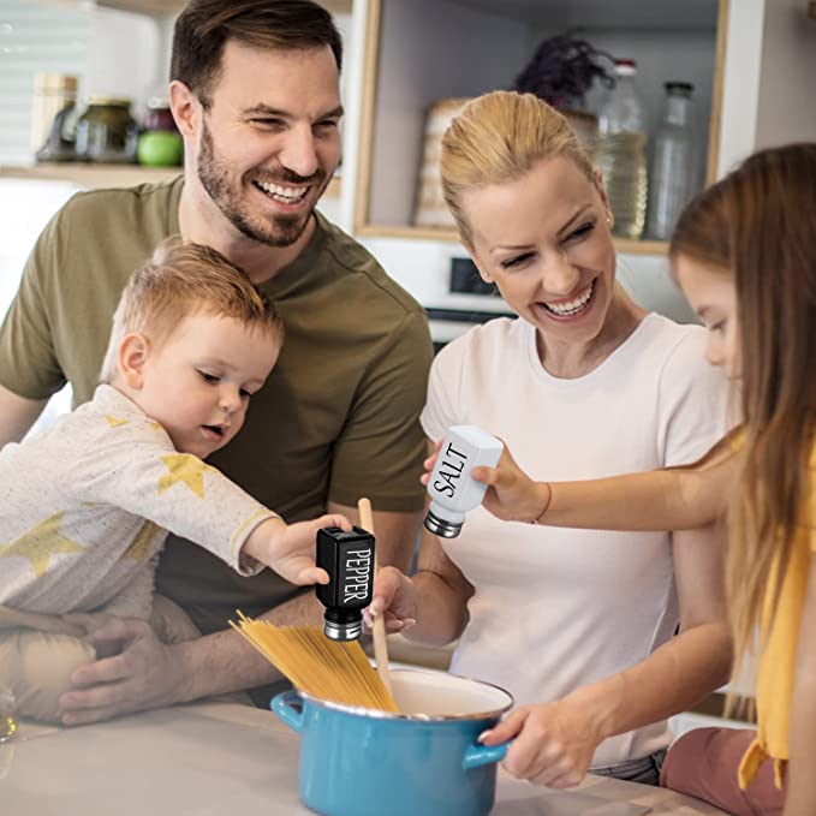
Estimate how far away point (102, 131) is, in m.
2.969
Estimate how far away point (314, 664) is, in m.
1.193
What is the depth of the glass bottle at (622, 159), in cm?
254.1
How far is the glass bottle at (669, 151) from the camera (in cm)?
256.2
